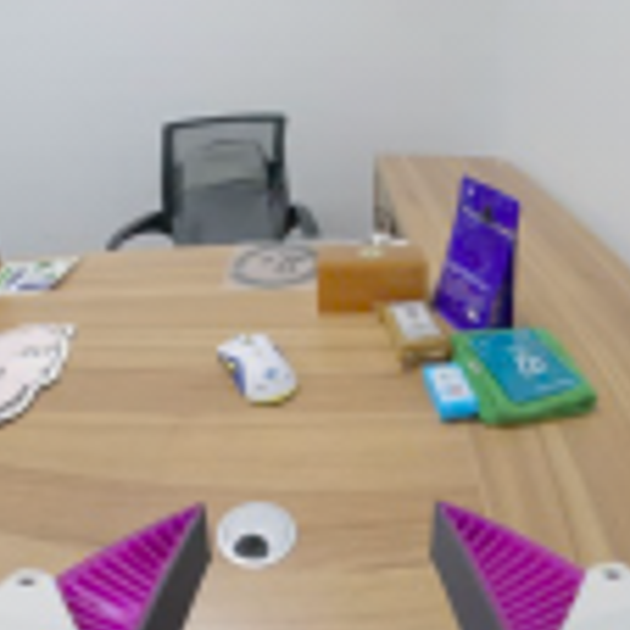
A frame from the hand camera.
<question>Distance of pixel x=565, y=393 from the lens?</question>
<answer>Roughly 48.3 cm.</answer>
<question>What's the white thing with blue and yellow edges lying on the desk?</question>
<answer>A computer mouse</answer>
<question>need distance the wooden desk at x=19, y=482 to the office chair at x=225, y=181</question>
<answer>Roughly 116.6 cm.</answer>
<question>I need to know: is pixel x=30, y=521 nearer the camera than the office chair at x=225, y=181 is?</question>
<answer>Yes.</answer>
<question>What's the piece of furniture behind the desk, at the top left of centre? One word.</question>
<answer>Chair</answer>
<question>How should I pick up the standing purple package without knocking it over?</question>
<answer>Grip it gently by both sides and lift it straight up.</answer>
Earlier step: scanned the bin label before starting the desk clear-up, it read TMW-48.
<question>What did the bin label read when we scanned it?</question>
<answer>TMW-48</answer>
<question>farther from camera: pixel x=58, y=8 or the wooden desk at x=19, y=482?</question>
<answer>Pixel x=58, y=8.</answer>
